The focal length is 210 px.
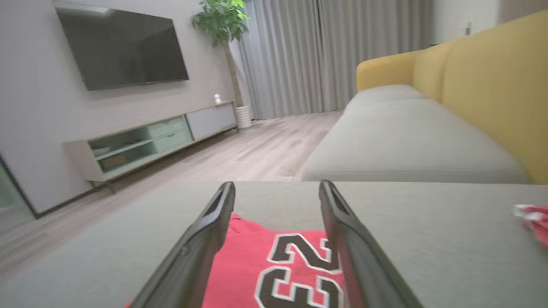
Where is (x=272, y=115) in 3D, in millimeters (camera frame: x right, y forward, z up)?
(-31, 4069, 1075)

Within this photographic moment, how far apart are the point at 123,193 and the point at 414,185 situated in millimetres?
2064

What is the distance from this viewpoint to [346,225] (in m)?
0.075

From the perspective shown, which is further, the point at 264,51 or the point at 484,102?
the point at 264,51

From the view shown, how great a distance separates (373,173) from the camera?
56.2cm

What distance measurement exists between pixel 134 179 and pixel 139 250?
2.043 metres

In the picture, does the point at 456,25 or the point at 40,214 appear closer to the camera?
the point at 40,214

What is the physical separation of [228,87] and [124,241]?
3.530m

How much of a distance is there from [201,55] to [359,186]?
3.335 m

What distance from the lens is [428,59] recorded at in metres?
1.558

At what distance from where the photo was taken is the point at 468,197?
31.9 cm

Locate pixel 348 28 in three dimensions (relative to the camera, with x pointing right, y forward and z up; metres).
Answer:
(1.097, 3.046, 2.090)

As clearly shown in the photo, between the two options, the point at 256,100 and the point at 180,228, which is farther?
the point at 256,100

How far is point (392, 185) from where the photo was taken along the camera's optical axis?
0.404 meters

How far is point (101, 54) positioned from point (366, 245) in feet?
8.638

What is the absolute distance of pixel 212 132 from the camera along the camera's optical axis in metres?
2.751

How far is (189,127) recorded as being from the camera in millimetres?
2419

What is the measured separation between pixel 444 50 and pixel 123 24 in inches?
108.15

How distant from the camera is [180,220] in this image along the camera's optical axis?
0.419 metres

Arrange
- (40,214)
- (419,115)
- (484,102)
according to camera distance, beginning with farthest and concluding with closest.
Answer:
1. (40,214)
2. (419,115)
3. (484,102)

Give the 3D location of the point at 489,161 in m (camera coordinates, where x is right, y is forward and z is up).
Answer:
(0.506, 0.475, 0.021)

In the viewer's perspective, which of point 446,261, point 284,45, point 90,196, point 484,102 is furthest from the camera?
point 284,45

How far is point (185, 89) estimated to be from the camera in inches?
109.00
